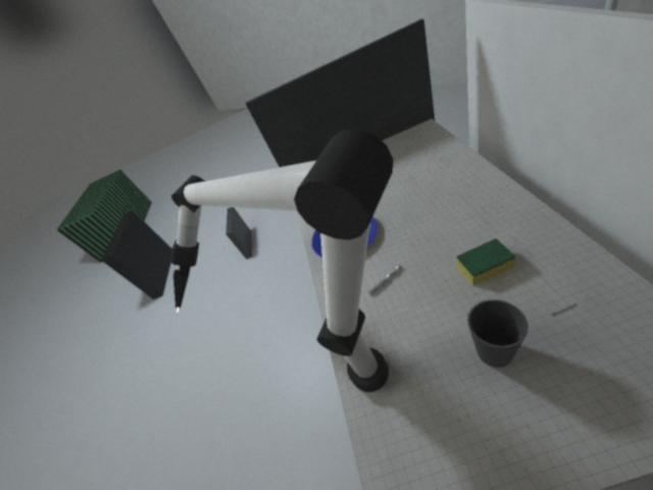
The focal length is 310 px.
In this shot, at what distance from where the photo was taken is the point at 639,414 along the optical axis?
17.33 inches

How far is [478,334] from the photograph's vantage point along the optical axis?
0.557 meters

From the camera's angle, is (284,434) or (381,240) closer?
(381,240)

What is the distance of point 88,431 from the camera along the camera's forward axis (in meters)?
1.637

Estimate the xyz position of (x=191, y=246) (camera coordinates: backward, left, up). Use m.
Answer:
(-0.724, 0.319, -0.004)

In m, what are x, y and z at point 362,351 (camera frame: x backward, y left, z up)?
(-0.514, -0.061, -0.178)

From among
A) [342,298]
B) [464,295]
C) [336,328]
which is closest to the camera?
[342,298]

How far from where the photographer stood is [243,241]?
2094mm

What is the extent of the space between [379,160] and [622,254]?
90.4 centimetres

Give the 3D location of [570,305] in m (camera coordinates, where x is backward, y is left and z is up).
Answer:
(-0.564, -0.449, -0.112)

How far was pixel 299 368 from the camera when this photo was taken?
1.462m

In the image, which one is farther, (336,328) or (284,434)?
(284,434)

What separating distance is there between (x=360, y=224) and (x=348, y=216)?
10 millimetres

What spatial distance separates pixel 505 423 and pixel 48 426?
7.826ft

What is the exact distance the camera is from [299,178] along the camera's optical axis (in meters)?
0.258

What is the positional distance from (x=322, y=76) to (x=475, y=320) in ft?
2.847

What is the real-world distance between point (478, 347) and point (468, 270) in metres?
0.182

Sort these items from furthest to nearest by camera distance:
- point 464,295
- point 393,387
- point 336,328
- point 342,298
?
point 464,295
point 393,387
point 336,328
point 342,298

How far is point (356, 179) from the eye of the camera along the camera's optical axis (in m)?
0.208

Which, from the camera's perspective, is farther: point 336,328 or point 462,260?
point 462,260

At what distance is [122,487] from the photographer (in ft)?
4.491

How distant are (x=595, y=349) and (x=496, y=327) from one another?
5.88 inches

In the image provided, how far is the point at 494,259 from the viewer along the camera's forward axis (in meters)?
0.640
